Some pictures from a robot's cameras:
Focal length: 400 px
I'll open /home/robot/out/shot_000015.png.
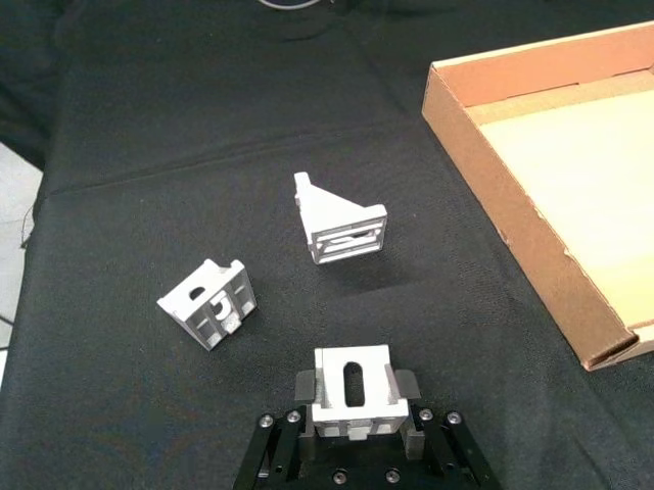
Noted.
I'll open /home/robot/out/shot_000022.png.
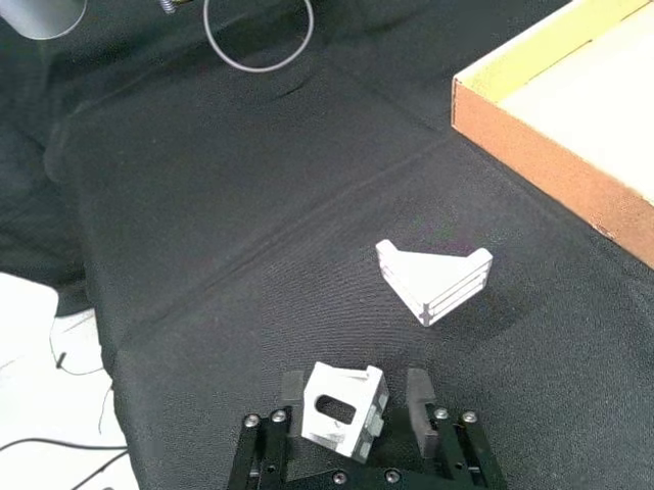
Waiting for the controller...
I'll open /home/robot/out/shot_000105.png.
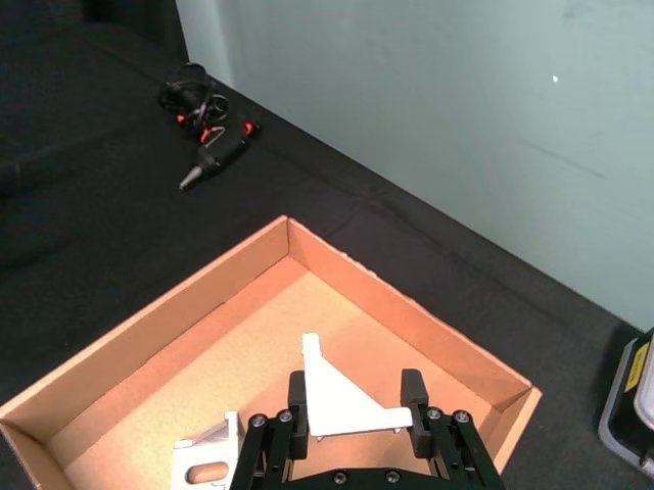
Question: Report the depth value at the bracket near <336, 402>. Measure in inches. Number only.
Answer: 5.6

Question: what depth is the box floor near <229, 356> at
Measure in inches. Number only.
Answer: 10.4

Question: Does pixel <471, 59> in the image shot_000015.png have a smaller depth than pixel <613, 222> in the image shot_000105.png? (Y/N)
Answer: Y.

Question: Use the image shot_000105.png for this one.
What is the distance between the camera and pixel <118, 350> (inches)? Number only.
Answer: 9.2

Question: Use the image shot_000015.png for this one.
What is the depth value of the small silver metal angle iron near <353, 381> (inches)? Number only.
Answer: 7.0

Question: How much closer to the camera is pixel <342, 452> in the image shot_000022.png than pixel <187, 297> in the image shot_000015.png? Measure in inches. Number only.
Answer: 2.0

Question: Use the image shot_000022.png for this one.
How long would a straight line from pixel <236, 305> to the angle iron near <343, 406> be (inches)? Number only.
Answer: 3.4

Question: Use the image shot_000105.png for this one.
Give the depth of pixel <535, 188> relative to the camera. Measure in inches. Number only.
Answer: 22.9

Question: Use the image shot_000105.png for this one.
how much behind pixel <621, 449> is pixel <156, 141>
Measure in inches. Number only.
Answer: 7.4

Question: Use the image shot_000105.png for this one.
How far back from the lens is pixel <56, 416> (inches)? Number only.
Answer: 8.7

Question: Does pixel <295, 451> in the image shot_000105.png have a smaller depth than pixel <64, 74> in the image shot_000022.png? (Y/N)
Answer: Y.

